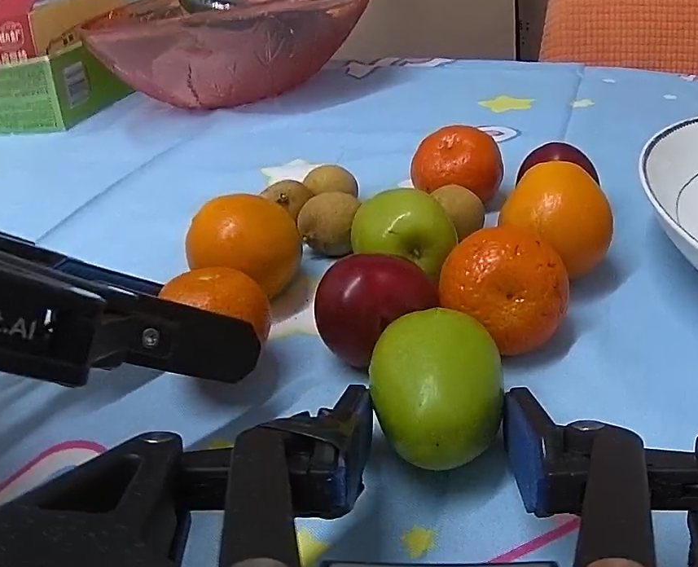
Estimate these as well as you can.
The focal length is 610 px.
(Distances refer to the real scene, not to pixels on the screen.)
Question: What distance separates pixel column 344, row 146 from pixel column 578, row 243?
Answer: 19.6 centimeters.

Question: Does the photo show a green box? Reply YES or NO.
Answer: YES.

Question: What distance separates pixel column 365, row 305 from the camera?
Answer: 18.1 centimeters.

